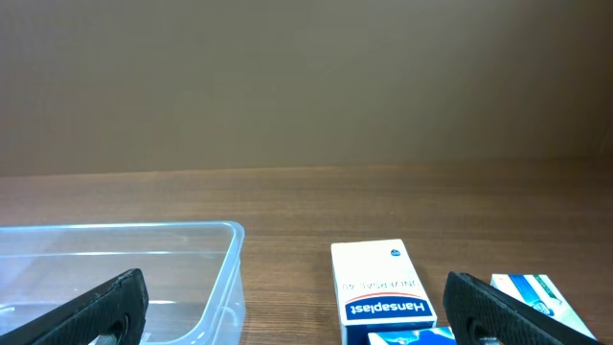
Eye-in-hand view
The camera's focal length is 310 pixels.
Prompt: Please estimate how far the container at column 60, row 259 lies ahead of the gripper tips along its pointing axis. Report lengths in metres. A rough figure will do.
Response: 0.18 m

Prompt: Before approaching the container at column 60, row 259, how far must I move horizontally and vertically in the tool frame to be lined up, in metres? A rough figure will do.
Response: left by 0.25 m / down by 0.14 m

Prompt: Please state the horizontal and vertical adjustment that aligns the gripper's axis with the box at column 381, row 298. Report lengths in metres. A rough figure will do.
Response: right by 0.07 m / down by 0.15 m

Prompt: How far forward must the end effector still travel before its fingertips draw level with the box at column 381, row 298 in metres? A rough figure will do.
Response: 0.13 m

